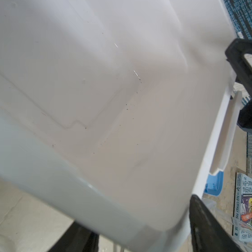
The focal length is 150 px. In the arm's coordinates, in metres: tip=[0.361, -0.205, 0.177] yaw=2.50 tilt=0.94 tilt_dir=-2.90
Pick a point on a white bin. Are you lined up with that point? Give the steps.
White bin: pixel (80, 80)
Going straight down, the gripper lands at: (70, 175)
Error right in the image ≈ 0.000 m
Error up in the image ≈ 0.129 m
Image right, in the arm's axes = (cos(yaw), sin(yaw)) = (cos(2.50), sin(2.50)) = (-0.801, 0.598)
Image up, in the arm's axes = (-sin(yaw), cos(yaw)) = (-0.598, -0.801)
Move = error right * image right + error up * image up = 0.000 * (-0.801, 0.598) + 0.129 * (-0.598, -0.801) = (-0.077, -0.103) m
Goal = tip + move = (0.361, -0.205) + (-0.077, -0.103) = (0.284, -0.308) m
Length of the move = sqrt((-0.077)^2 + (-0.103)^2) = 0.129 m
Lined up (within 0.02 m)? 0.129 >= 0.02, so no
